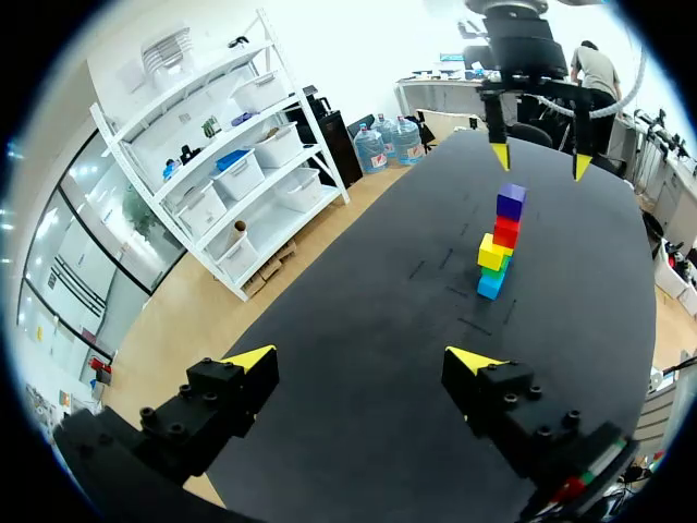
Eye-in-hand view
Could you estimate how much farther point <399, 132> is from the camera than point <228, 280>? Answer: 329 mm
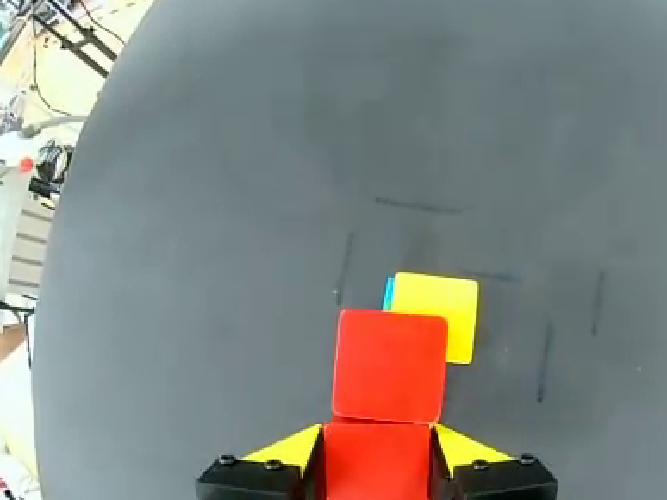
Could you estimate how much farther point <121, 180> is from the camera than the red cube at <376, 471>? Answer: 206 mm
